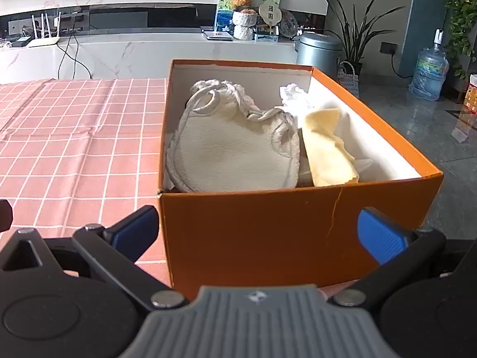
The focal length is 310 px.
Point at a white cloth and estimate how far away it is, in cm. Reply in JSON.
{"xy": [226, 145], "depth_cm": 30.4}
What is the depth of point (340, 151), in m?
0.275
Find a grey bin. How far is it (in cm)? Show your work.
Location: (318, 51)
Edges: (294, 48), (338, 58)
Size in pixels = sqrt((338 - 294)^2 + (58 - 48)^2) = 45 px
Actual size: about 25.2 cm
Distance = focal length * actual size / size in pixels = 310 * 25.2 / 45 = 173.6 cm
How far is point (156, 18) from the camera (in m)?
1.739
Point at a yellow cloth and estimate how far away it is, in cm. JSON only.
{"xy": [332, 167], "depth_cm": 27.3}
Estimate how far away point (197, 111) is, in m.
0.302
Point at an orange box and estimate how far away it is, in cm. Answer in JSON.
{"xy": [281, 236], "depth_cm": 20.1}
